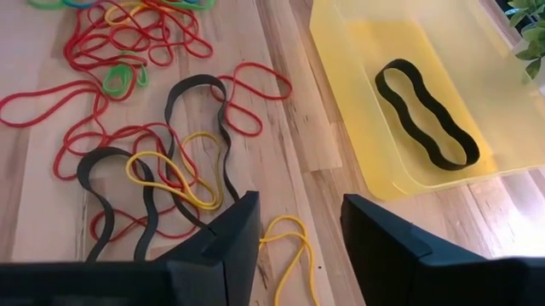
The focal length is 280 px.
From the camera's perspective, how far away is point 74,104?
239mm

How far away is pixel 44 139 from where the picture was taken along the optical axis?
22.2 cm

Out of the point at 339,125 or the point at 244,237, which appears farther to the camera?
the point at 339,125

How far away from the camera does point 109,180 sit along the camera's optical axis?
0.22 meters

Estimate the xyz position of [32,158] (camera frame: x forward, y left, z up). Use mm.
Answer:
(214, 193, -4)

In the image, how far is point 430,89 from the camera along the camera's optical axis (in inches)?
13.05

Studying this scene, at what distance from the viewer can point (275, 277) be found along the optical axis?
0.693ft

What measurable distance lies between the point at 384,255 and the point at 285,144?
0.645 ft

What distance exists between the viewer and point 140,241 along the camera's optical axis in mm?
202

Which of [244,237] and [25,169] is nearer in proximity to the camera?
[244,237]

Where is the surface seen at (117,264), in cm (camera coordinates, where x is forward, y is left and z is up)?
(3.5, 2.1, -1.4)

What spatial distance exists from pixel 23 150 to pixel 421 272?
0.28m

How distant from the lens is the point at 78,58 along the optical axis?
0.850 ft

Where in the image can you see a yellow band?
(285, 246)

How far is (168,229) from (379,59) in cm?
30.0

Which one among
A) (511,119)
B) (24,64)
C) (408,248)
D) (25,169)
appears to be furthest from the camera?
(511,119)

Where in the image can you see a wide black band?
[150, 195]

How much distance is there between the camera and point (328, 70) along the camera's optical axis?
11.83 inches

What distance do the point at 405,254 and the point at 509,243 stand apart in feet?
0.94
